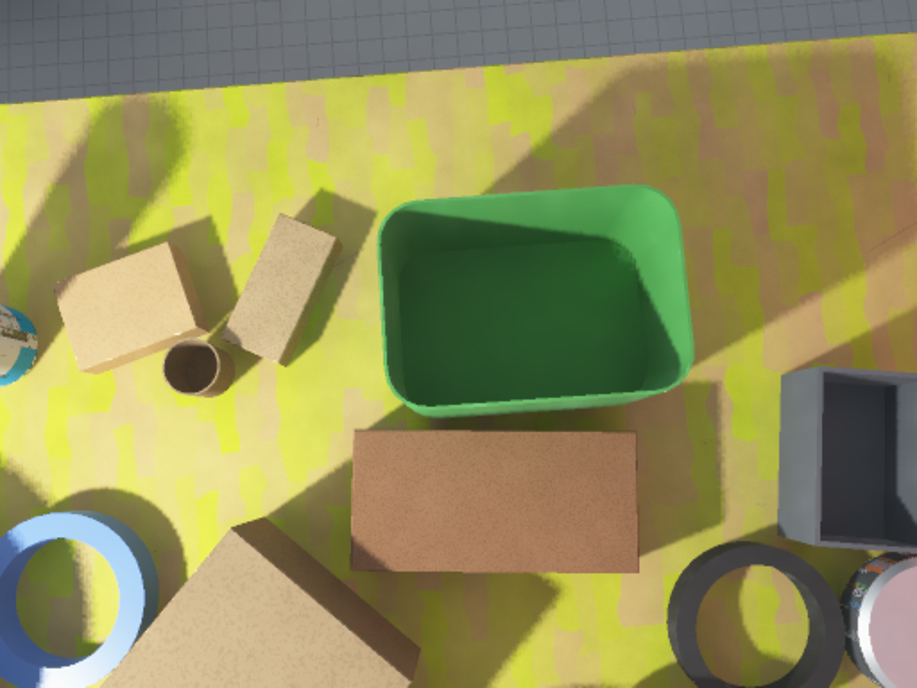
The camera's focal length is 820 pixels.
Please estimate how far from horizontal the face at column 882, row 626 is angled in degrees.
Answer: 0°
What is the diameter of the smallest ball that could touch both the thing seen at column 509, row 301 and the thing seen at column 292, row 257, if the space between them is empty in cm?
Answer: 4.0 cm
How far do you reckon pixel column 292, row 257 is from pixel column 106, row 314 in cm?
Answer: 12.1 cm
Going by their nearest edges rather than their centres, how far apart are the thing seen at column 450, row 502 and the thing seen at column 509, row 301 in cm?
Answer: 0.8 cm
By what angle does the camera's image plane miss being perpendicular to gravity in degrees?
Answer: 7°
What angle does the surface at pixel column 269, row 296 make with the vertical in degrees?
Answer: 90°
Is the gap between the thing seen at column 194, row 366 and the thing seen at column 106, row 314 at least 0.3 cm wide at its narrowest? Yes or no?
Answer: Yes
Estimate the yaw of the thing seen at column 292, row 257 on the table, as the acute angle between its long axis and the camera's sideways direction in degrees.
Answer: 66°
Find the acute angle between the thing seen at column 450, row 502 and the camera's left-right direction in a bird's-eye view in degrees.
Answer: 0°
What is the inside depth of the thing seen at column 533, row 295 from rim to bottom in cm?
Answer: 10.8 cm
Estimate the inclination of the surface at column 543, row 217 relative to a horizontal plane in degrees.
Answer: 90°
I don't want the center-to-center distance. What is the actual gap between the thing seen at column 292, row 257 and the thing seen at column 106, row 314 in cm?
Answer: 1.6 cm
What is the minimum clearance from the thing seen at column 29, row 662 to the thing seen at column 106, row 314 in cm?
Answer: 8.6 cm
